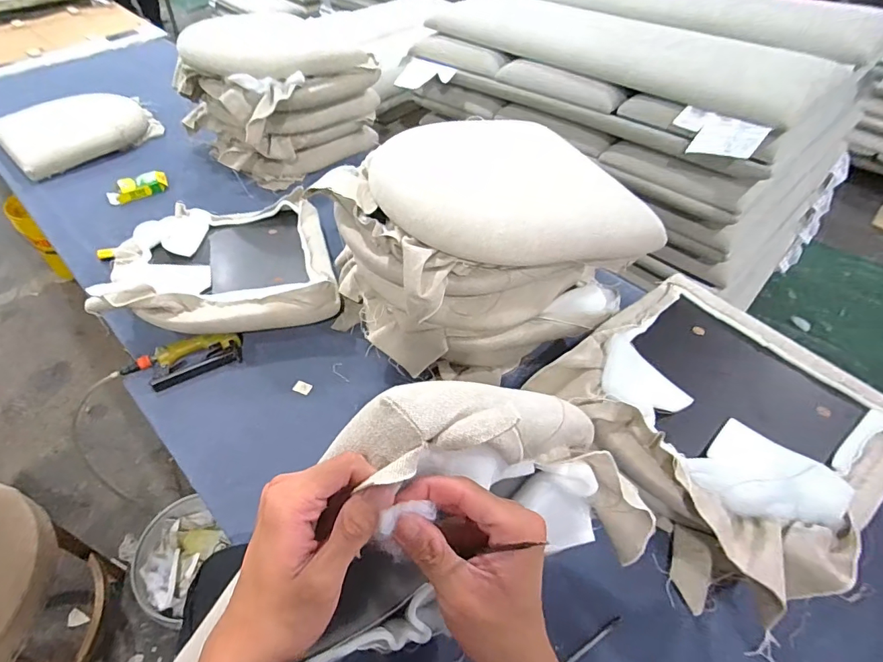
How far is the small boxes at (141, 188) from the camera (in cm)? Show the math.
Edge pixels: (107, 196), (167, 177)
Real span ~ 19.5 cm
Apparent span = sqrt((167 - 107)**2 + (196 - 177)**2) = 63 px
Focal length ~ 460 px
Depth = focal length * real span / apparent span = 460 * 19.5 / 63 = 142.4 cm
